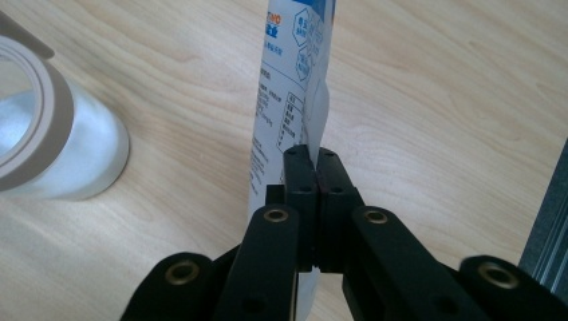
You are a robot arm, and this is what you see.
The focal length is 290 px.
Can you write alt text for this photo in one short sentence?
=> A black robot gripper works above a light wood-grain surface with a pale round container at the left.
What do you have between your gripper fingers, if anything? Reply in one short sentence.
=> I have a thin white and blue printed packet between my fingers.
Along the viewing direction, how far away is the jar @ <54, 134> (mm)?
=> 143
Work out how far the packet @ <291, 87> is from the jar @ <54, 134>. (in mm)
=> 119
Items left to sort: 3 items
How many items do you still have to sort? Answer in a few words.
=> 3 items
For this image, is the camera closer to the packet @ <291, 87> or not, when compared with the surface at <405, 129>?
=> yes
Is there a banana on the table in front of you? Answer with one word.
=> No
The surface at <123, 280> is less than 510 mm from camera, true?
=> yes
